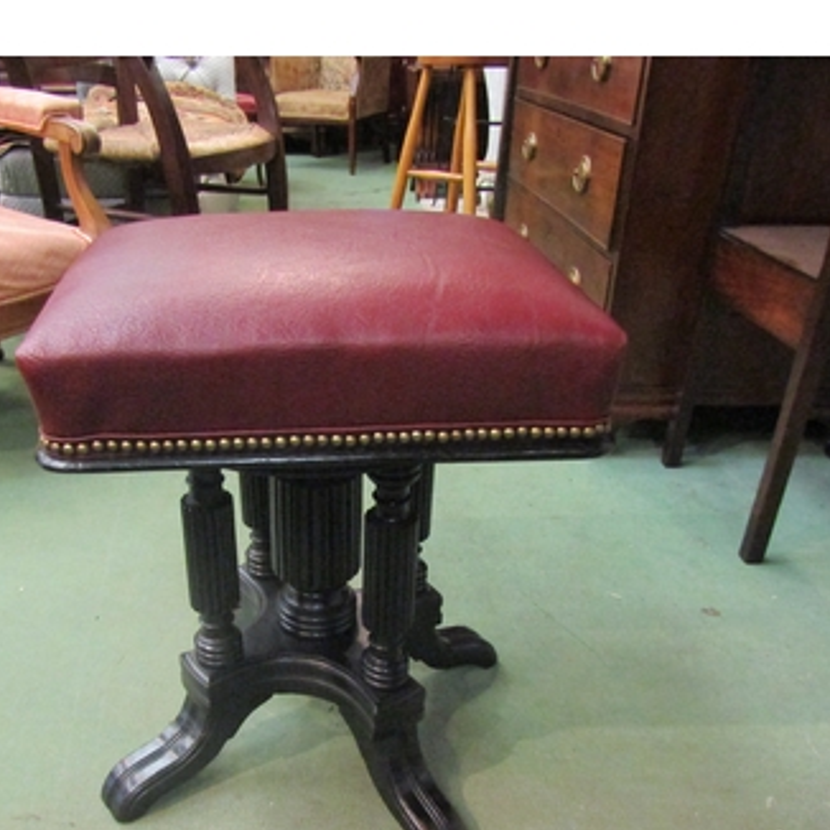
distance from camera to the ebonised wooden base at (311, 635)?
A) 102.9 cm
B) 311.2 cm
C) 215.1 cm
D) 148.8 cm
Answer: A) 102.9 cm
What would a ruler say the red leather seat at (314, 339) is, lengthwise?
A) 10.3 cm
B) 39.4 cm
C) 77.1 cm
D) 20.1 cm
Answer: B) 39.4 cm
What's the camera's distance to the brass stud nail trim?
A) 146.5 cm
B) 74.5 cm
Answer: B) 74.5 cm
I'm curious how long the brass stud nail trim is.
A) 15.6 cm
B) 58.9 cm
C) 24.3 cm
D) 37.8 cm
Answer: D) 37.8 cm
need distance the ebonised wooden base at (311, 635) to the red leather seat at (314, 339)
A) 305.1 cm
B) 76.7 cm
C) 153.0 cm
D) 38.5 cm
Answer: D) 38.5 cm
